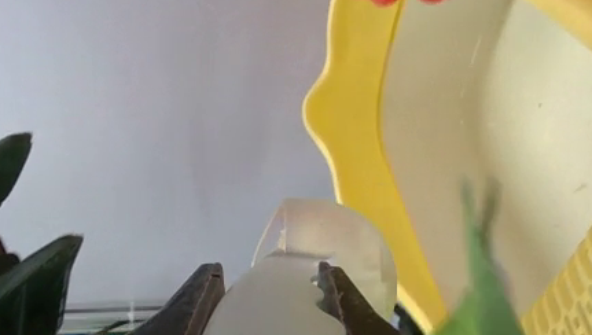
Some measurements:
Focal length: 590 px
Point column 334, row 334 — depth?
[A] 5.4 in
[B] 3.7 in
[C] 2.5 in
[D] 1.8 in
B
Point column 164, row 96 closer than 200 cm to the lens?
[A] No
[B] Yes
B
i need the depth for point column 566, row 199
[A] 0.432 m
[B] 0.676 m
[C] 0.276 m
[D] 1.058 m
A
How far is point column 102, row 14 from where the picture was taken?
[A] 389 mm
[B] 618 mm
B
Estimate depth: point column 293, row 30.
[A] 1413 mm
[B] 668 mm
B
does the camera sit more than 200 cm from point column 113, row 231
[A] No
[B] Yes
A
